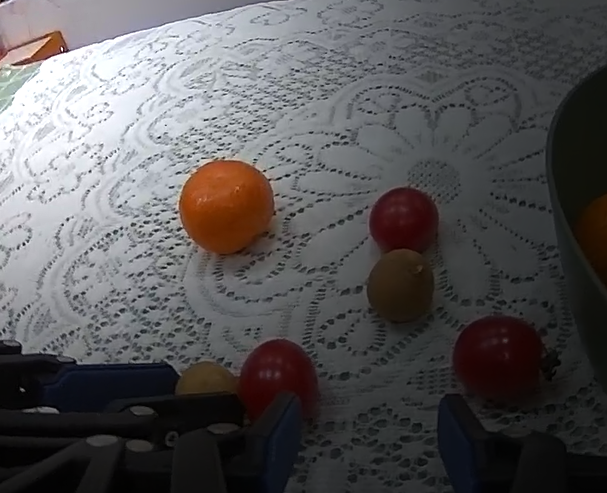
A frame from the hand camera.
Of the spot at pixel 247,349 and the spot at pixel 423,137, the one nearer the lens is the spot at pixel 247,349.
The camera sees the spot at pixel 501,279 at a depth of 23 cm.
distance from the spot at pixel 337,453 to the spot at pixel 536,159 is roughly 19 cm
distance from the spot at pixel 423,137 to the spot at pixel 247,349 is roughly 16 cm
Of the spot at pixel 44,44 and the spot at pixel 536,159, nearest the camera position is the spot at pixel 536,159.
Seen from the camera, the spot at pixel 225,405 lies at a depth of 18 cm.
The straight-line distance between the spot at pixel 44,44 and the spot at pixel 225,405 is 203 cm.
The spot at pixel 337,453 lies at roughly 19 cm from the camera.
